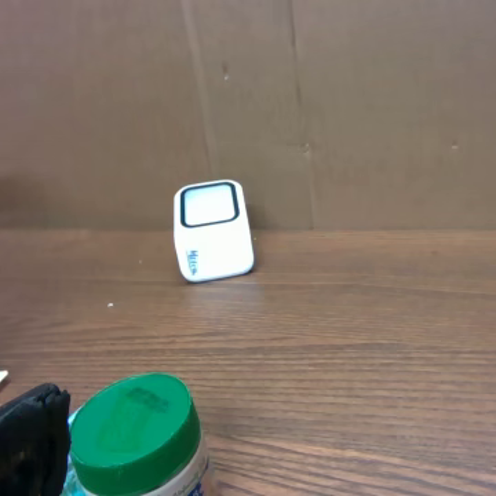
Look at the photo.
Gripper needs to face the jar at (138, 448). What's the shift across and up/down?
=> left: 0.083 m; down: 0.111 m
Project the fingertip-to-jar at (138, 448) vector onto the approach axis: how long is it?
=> 0.086 m
